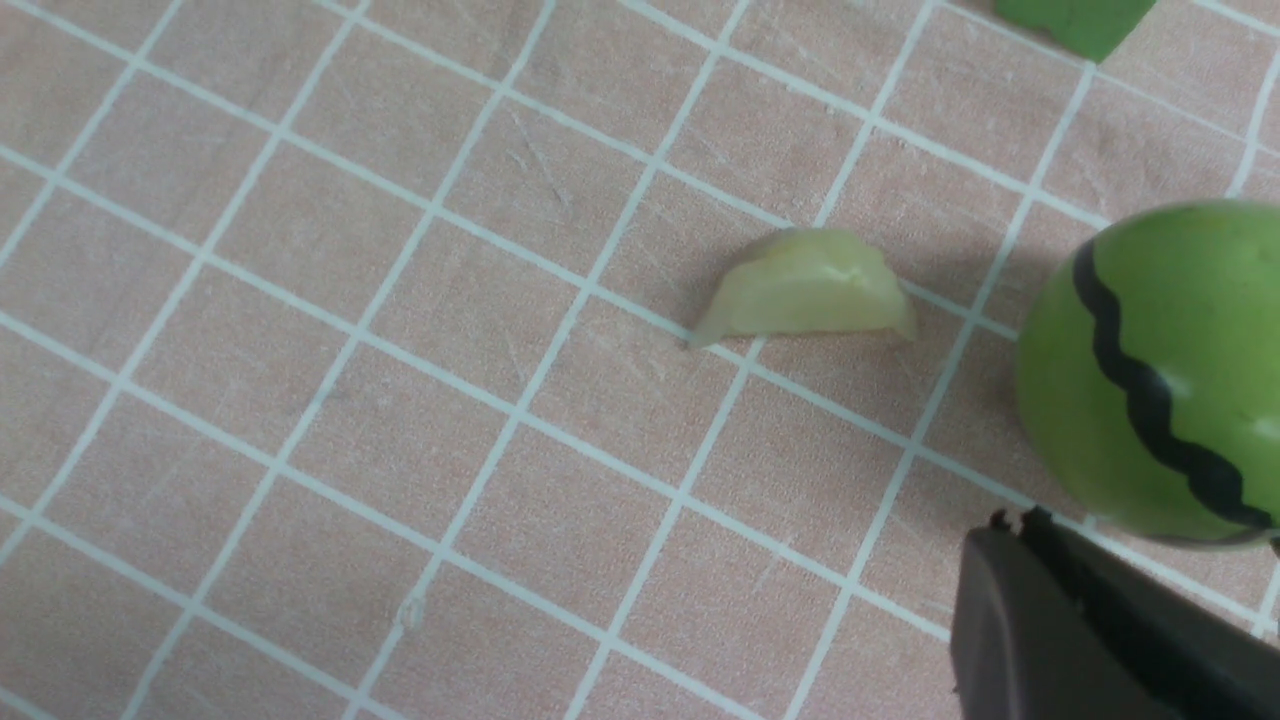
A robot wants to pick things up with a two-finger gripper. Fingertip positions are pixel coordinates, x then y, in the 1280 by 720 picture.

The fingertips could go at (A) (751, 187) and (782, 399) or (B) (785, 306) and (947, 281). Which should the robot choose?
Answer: A

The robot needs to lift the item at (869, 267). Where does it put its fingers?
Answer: [[801, 204], [811, 379]]

